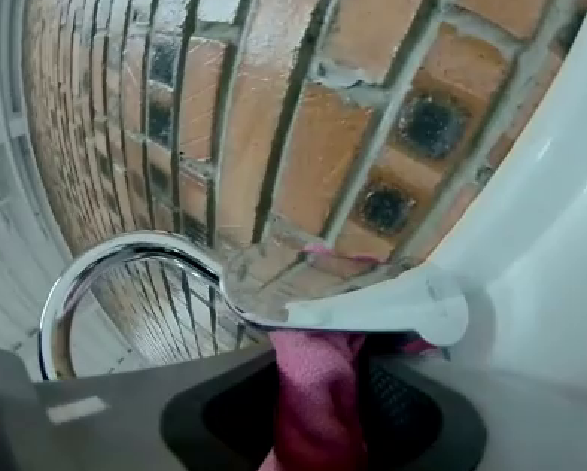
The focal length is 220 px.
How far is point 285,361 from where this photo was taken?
0.285 feet

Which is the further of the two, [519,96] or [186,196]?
[186,196]

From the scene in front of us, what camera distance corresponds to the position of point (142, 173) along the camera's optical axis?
274 millimetres

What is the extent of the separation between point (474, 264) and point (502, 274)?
1.9cm

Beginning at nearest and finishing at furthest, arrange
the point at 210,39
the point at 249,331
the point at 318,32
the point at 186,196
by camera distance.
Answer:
the point at 318,32 → the point at 210,39 → the point at 186,196 → the point at 249,331

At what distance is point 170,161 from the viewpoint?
0.766 ft

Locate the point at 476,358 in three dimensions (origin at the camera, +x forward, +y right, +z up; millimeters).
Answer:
(92, 100, -70)

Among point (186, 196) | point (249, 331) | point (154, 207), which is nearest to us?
point (186, 196)

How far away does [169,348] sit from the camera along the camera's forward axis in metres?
0.813

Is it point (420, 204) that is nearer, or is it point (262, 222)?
point (420, 204)

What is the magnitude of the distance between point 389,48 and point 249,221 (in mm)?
178

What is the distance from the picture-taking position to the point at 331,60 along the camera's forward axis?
0.383ft

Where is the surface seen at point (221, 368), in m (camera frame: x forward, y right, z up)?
(0.074, -0.027, -0.047)

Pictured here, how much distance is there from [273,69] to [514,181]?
167 millimetres

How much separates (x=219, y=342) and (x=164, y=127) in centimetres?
41.1

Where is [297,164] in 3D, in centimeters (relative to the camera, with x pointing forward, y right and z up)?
(16.5, 0.2, 5.3)

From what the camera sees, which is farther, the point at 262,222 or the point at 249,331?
the point at 249,331

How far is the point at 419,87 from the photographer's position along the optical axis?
10.1 cm

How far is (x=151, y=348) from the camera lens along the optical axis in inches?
45.35

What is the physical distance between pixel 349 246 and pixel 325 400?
12.0cm

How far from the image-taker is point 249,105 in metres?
0.158

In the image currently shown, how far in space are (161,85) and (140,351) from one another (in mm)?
2244

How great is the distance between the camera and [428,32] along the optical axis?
83 mm
